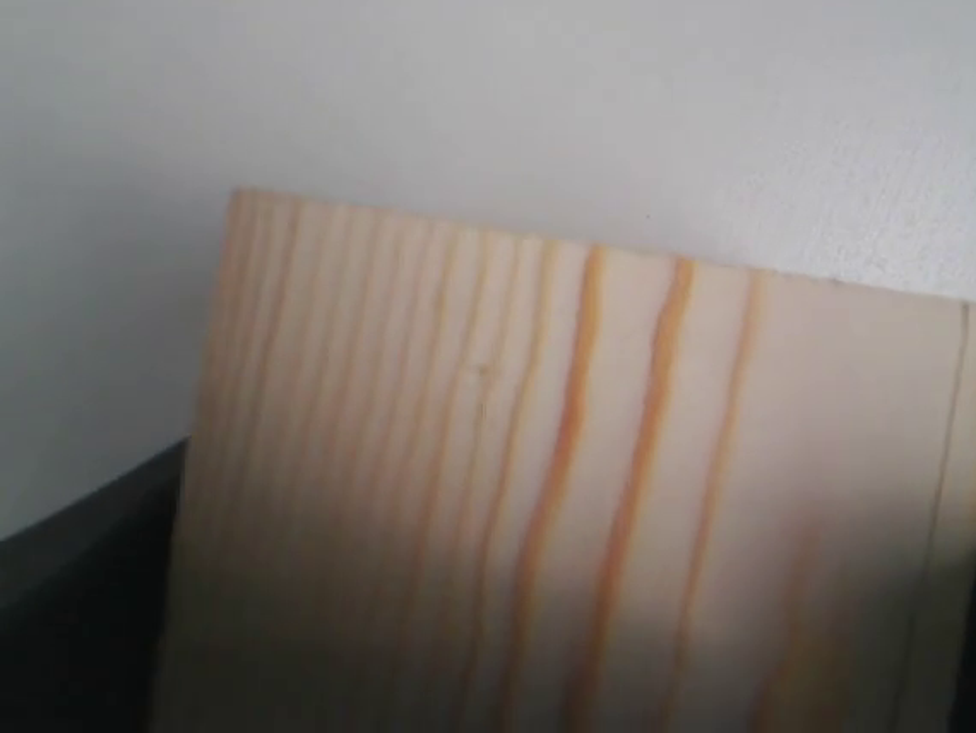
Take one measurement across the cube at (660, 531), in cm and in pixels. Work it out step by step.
Physical span: about 7.7 cm
Endpoints: (187, 458), (972, 580)
Apparent span = sqrt((972 - 187)^2 + (580 - 458)^2) = 794 px
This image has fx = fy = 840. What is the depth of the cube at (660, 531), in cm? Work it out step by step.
Depth = focal length * physical span / apparent span = 840 * 7.7 / 794 = 8.1 cm
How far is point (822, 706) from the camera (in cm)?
7.9
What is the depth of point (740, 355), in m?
0.081
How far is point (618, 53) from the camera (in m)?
0.162
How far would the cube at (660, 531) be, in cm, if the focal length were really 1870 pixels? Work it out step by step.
Depth = focal length * physical span / apparent span = 1870 * 7.7 / 794 = 18.1 cm
